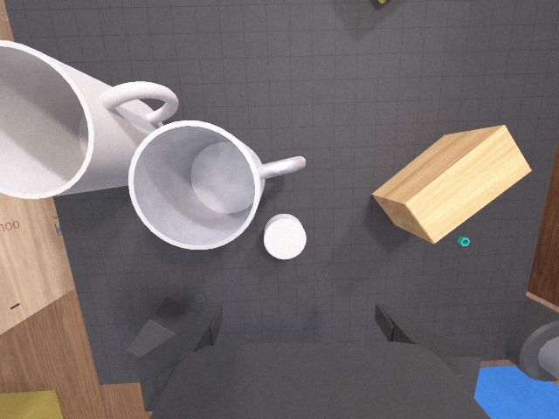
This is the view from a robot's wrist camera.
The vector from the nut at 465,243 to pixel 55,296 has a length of 77 centimetres.
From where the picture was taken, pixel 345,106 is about 22 centimetres away.
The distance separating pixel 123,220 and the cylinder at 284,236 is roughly 18 centimetres.
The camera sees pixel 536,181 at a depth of 25 centimetres.
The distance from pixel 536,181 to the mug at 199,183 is 37 centimetres.
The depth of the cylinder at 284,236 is 22 centimetres.
